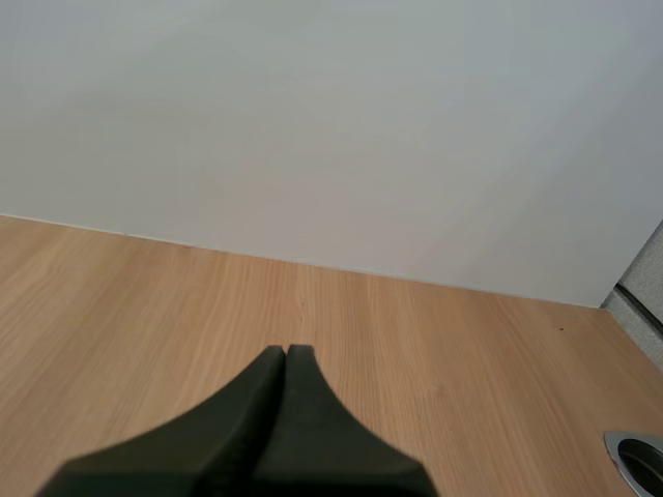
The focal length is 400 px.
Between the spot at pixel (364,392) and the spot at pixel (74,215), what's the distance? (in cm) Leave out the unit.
37.0
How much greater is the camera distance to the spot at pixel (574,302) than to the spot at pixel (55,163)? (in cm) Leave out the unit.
11.1
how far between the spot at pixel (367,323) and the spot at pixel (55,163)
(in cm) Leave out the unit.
36.3
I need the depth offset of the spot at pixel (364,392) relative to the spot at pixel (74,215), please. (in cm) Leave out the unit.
-10.3
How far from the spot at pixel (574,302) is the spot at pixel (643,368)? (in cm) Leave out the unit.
10.5
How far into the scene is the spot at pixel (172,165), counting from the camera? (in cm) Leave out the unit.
41.3
